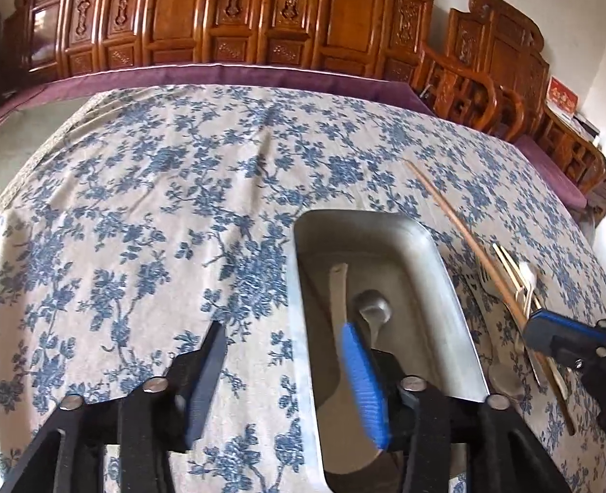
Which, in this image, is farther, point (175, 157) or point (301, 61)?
point (301, 61)

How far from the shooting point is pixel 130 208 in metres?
0.276

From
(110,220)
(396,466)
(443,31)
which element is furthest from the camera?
(443,31)

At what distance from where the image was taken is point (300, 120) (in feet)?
1.493

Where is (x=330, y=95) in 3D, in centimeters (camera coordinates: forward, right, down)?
(55.9, 6.0, -31.1)

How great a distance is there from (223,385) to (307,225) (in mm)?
137

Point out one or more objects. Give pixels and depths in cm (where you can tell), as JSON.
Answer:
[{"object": "white spoon", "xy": [336, 296]}, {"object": "metal spoon", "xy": [372, 305], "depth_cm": 24.7}, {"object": "metal tray", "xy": [440, 262], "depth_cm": 22.4}, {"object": "fork", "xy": [486, 281], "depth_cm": 29.2}]

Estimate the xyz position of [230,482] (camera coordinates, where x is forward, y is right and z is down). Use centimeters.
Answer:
(14.3, -4.4, 15.1)

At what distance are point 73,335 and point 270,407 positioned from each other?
0.549 feet

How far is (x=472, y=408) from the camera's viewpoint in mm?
69

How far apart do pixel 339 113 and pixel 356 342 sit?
0.486 m

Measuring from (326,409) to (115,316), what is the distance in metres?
0.178

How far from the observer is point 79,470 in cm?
4.0

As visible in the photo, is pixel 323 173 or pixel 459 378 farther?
pixel 323 173

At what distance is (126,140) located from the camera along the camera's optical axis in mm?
361

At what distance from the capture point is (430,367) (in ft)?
0.718

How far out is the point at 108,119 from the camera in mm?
398

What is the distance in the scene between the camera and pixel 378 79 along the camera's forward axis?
3.590ft
